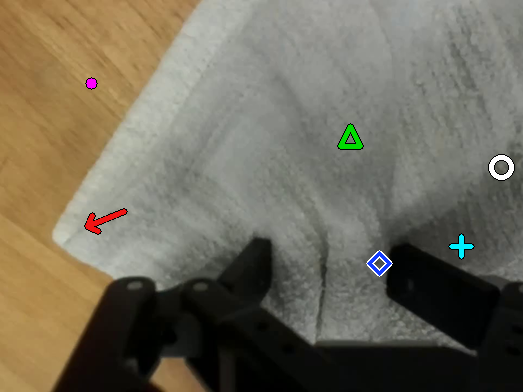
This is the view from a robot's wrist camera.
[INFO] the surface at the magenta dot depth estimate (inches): 6.0
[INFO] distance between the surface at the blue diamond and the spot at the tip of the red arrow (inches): 4.5
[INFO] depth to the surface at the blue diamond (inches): 5.7
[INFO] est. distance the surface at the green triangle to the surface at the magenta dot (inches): 3.9
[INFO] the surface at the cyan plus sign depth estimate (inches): 5.7
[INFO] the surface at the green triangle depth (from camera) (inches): 5.4
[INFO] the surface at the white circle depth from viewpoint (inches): 5.3
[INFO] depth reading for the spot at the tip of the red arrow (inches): 6.2
